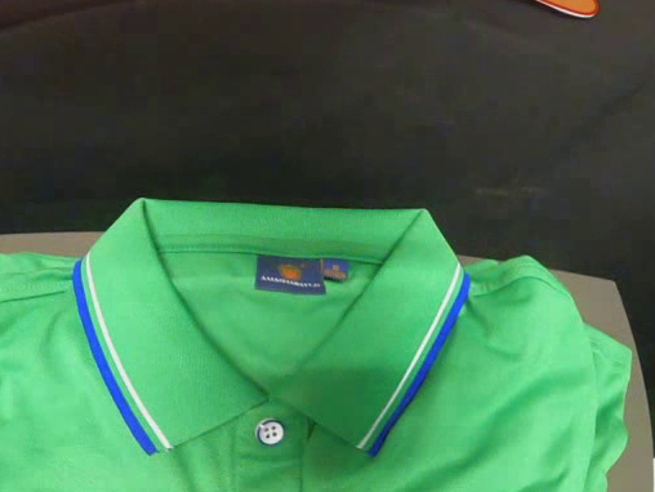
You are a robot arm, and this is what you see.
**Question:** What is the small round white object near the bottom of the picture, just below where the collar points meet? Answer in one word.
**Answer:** Button

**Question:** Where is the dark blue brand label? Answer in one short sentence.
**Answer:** It is inside the collar of the green shirt, at the back of the neck.

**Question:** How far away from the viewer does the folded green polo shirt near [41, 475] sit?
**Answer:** The folded green polo shirt near [41, 475] sits about 9.2 cm away.

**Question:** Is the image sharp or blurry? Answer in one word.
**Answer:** Blurry

